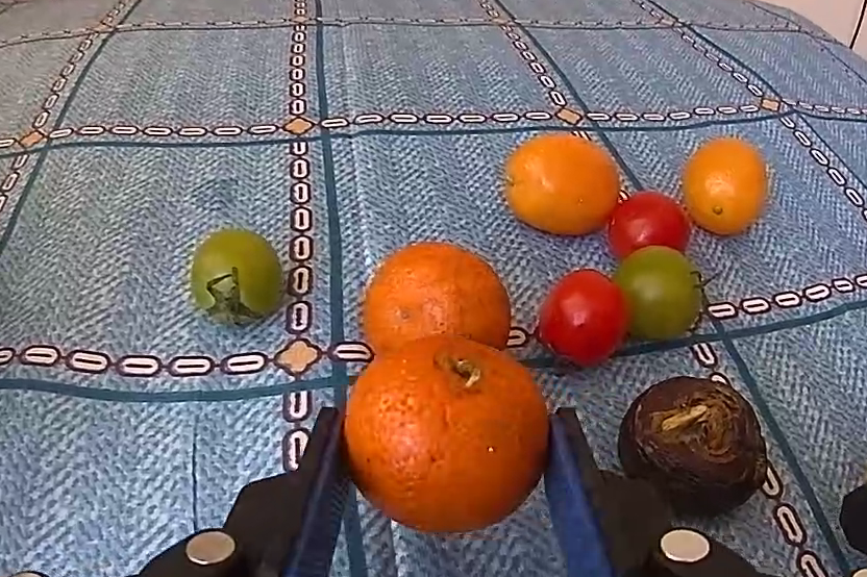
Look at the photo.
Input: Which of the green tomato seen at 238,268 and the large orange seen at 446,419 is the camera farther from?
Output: I think the green tomato.
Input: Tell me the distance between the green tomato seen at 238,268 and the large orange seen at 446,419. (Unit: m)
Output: Just about 0.096m.
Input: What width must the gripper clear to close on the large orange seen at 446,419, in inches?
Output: 1.4in or so.
